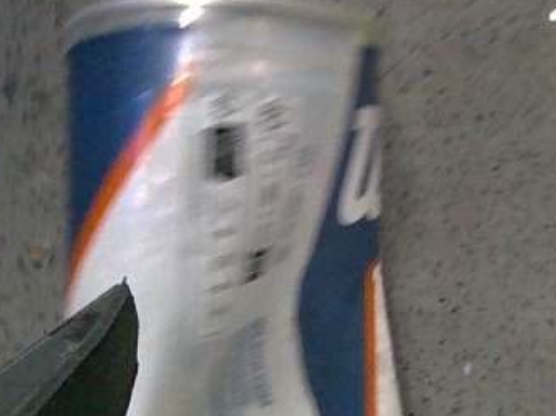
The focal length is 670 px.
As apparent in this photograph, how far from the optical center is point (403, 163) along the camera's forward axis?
22.0cm

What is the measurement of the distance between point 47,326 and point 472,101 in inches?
6.01

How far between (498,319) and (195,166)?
14.4 cm

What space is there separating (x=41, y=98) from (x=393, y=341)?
0.129 m

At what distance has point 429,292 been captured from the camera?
0.222 metres

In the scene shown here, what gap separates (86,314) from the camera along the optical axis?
95 millimetres

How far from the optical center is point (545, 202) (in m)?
0.239

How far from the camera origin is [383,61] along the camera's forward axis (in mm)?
219

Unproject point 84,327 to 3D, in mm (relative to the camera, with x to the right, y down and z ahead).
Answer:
(-25, 16, 92)

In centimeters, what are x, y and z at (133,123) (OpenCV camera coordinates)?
(-2.8, -1.7, 13.3)

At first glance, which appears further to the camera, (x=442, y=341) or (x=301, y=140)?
(x=442, y=341)

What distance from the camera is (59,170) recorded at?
185 mm

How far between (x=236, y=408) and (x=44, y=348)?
0.061 m

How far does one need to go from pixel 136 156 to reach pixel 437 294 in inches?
5.04

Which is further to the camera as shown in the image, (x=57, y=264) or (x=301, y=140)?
(x=57, y=264)

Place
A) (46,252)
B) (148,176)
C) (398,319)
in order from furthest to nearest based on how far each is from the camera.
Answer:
(398,319) → (46,252) → (148,176)

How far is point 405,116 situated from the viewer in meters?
0.221

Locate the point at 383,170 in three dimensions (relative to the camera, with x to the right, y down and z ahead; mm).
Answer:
(35, -12, 218)

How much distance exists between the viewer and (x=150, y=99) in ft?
0.431

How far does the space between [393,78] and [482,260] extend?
0.071 m

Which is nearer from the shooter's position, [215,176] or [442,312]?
[215,176]

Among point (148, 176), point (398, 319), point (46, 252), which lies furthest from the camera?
point (398, 319)

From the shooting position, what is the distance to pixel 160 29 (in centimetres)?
13.1
